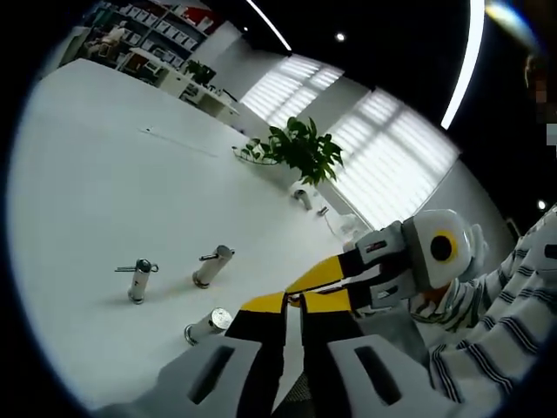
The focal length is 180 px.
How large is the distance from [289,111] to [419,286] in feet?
11.320

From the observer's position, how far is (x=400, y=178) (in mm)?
2130

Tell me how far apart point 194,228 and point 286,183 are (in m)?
0.680

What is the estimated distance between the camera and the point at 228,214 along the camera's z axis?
1.227 feet

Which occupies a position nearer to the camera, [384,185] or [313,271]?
[313,271]

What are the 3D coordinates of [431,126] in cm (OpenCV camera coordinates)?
(208.3, -127.7, 192.4)

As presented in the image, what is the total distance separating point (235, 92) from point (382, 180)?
387.3 cm

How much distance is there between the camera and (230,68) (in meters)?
3.835

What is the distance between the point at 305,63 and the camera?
3.012 metres

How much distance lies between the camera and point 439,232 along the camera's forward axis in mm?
118

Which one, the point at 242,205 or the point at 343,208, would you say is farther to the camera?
the point at 343,208

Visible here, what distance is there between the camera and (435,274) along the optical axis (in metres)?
0.120

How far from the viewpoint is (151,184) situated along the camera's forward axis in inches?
9.66

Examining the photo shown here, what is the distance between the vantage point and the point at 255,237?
0.391 m

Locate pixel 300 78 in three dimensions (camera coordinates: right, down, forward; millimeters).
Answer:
(196, -2683, 2990)

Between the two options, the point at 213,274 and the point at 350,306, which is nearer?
the point at 350,306

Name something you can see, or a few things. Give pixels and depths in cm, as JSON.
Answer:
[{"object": "green plant", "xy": [300, 152], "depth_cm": 82.8}]

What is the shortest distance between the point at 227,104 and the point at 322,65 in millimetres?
2058
